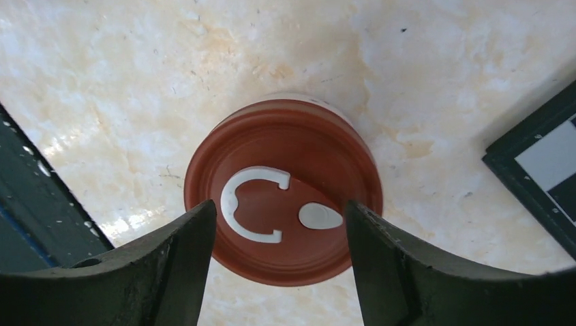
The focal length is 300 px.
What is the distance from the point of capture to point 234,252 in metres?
0.18

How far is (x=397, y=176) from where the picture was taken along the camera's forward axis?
0.23m

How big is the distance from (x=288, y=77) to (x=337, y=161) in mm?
79

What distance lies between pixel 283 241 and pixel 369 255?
0.08 meters

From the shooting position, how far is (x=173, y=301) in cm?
9.0

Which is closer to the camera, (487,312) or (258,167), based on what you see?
(487,312)

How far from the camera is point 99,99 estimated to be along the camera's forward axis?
0.22 m

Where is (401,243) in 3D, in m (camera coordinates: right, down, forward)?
(0.035, 0.025, 0.091)

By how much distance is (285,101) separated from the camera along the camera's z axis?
0.16 meters

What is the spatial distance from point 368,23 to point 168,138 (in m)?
0.16

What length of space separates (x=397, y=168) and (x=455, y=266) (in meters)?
0.16

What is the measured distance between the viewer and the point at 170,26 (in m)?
0.20

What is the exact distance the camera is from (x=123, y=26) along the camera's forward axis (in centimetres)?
19.9

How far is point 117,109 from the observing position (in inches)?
8.70

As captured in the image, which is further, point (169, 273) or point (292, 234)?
point (292, 234)

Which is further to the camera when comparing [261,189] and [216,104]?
[216,104]

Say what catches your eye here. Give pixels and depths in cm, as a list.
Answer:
- lidded lunch box (285,150): 15.7 cm

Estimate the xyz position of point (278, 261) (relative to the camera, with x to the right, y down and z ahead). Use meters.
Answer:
(-0.006, 0.060, 0.180)
